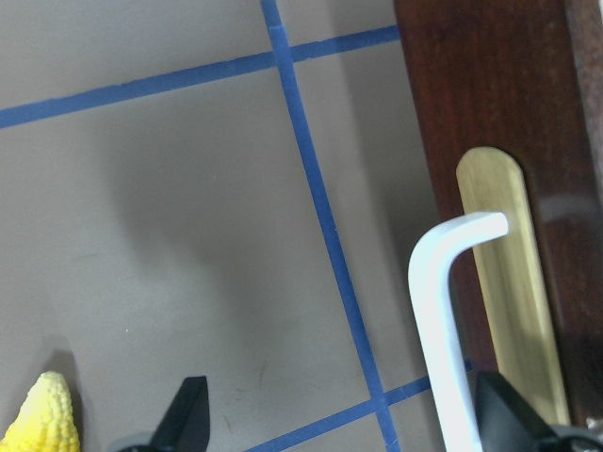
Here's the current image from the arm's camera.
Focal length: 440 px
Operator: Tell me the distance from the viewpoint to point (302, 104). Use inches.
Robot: 11.1 in
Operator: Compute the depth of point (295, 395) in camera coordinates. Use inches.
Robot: 11.4 in
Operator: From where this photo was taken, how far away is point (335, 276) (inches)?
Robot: 11.5 in
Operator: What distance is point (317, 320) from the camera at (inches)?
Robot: 11.5 in
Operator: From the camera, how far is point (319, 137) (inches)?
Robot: 11.2 in
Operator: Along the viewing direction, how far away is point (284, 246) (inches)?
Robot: 11.1 in
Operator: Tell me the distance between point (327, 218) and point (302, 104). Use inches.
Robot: 3.0 in
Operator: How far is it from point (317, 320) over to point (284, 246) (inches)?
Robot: 2.2 in
